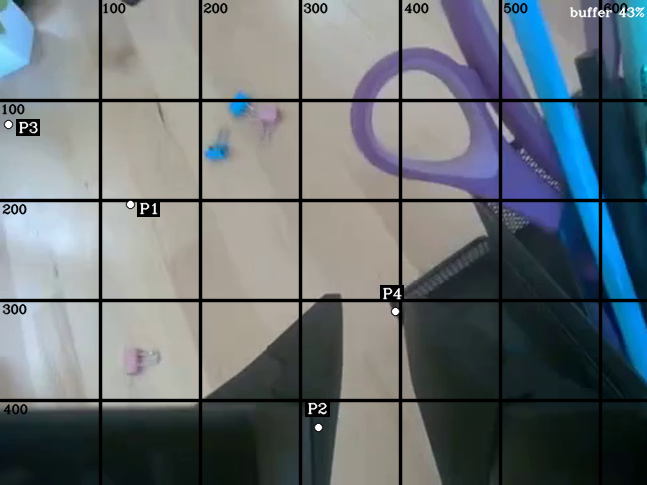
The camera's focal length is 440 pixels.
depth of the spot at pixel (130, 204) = 0.337 meters
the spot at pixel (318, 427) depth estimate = 0.064 meters
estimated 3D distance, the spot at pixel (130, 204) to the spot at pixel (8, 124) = 0.213 meters
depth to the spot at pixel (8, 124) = 0.441 meters
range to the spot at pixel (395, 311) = 0.226 meters
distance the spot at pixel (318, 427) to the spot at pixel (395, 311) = 0.166 meters
